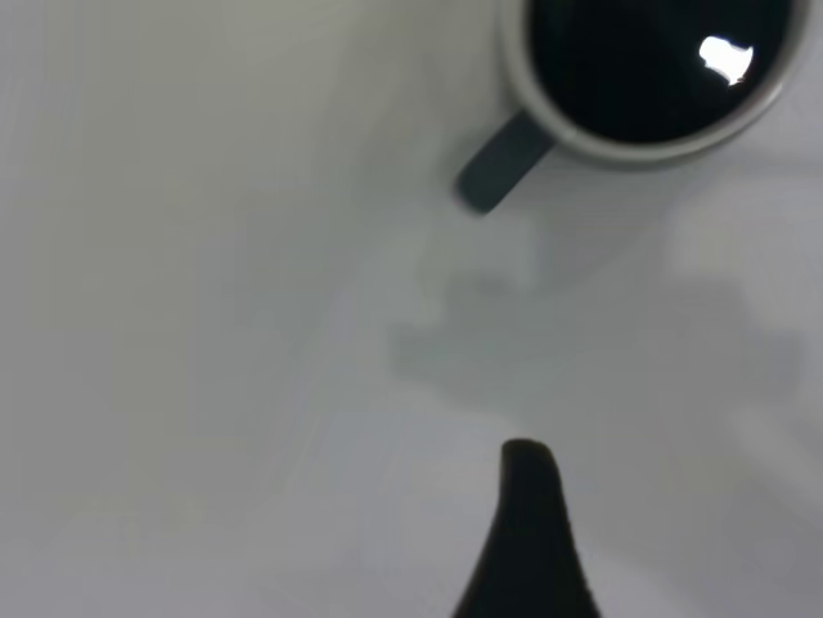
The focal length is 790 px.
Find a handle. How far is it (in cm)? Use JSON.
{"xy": [502, 164], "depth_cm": 30.2}
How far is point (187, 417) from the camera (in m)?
0.370
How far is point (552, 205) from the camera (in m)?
0.315
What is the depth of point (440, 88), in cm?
31.4
